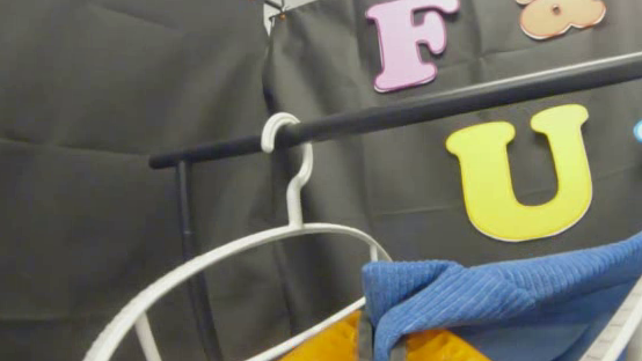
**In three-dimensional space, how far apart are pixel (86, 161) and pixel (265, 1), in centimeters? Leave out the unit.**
95.4

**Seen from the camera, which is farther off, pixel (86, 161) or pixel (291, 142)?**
pixel (86, 161)

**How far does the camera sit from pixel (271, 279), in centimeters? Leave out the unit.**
93.6

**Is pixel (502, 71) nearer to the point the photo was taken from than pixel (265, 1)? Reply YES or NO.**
YES

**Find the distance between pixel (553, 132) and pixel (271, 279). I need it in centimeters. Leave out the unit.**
78.9

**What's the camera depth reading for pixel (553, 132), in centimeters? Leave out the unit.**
68.2

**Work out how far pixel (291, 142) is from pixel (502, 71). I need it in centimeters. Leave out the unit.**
74.6

